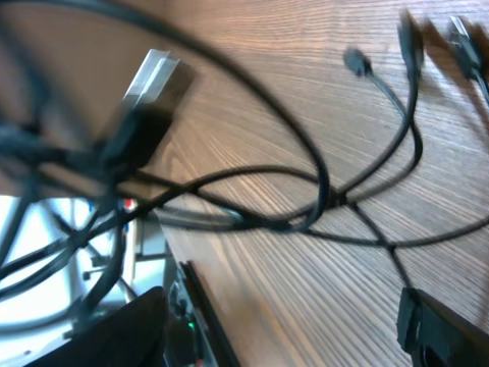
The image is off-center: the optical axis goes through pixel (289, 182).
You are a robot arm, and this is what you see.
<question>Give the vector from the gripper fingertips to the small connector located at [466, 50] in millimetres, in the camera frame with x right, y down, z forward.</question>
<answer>(86, -99, 64)</answer>
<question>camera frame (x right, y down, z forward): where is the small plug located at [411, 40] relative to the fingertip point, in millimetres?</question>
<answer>(68, -114, 89)</answer>
